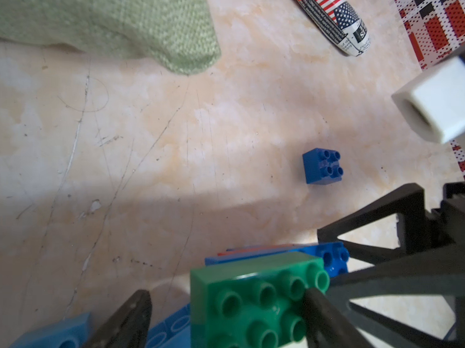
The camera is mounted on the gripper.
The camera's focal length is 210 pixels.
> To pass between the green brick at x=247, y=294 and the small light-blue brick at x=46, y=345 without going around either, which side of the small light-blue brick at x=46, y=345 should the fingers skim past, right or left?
right
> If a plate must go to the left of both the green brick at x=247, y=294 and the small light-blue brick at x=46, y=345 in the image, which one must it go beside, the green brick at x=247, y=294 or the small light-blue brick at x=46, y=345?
the small light-blue brick
